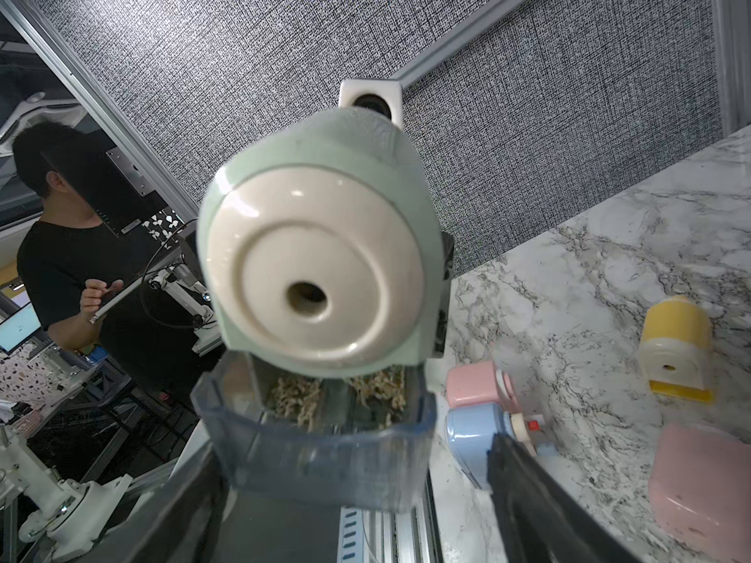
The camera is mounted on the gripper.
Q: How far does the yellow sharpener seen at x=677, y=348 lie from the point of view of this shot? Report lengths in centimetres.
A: It's roughly 29.3 cm from the lens.
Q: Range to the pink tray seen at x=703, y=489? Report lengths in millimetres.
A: Looks like 225 mm.
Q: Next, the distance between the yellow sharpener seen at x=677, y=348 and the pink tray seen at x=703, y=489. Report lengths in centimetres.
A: 11.6 cm
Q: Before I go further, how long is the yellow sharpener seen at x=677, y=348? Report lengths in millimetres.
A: 100 mm, roughly.
